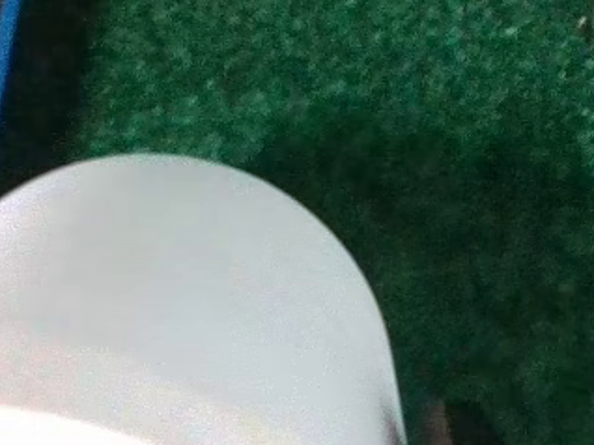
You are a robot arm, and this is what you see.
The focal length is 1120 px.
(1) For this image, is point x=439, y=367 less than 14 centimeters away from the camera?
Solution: Nope
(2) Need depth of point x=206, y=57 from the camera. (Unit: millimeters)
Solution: 198 millimeters, roughly.
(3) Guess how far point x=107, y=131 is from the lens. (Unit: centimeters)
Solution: 20.1 centimeters.
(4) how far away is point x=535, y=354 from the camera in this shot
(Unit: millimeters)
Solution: Looks like 209 millimeters.
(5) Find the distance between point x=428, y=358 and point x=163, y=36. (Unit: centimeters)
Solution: Estimated: 7.6 centimeters.
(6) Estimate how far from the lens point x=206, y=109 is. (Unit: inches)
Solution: It's roughly 7.9 inches from the lens.
